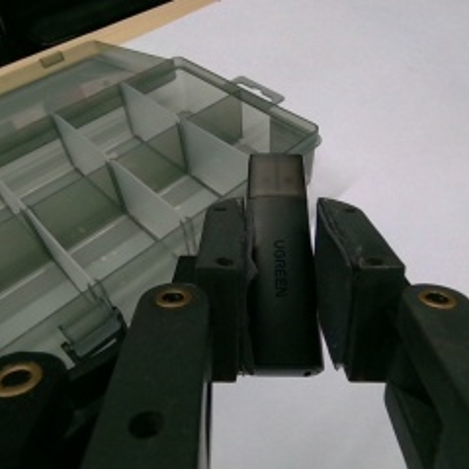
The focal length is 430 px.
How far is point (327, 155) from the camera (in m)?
0.285
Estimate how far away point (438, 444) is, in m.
0.060
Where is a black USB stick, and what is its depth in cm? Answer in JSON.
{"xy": [284, 335], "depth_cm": 8.6}
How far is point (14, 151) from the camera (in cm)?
25.1
